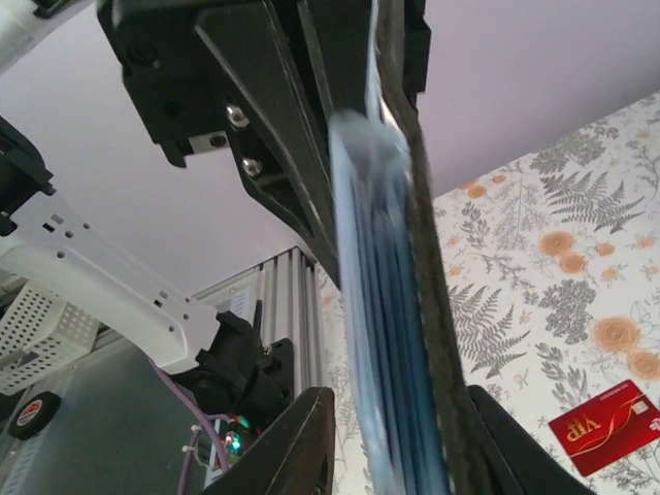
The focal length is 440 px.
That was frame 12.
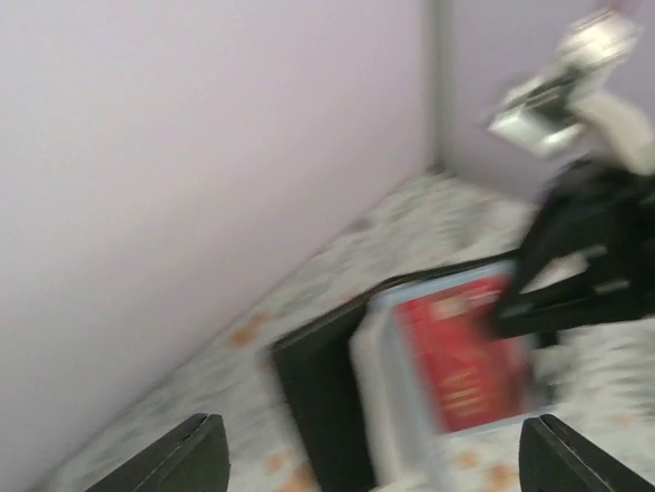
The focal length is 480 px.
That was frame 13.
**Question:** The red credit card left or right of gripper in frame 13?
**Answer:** right

